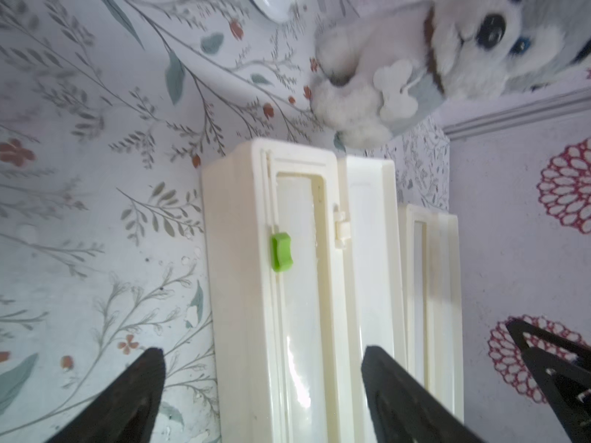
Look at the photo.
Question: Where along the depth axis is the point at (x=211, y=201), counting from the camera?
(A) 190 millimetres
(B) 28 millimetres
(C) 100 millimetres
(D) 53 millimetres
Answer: (A)

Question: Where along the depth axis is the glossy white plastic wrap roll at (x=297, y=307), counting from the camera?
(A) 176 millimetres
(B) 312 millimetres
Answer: (A)

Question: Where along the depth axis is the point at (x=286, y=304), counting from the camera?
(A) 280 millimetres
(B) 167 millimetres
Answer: (B)

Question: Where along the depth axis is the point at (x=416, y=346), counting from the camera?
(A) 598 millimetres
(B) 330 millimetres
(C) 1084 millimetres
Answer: (B)

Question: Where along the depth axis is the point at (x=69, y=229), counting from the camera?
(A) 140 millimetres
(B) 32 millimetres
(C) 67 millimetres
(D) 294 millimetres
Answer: (A)

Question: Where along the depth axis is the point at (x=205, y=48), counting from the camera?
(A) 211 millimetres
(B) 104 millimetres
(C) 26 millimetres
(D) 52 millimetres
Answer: (A)

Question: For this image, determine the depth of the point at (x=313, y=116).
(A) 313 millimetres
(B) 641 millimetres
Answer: (A)

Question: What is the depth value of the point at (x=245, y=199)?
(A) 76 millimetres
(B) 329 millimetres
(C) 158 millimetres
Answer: (C)

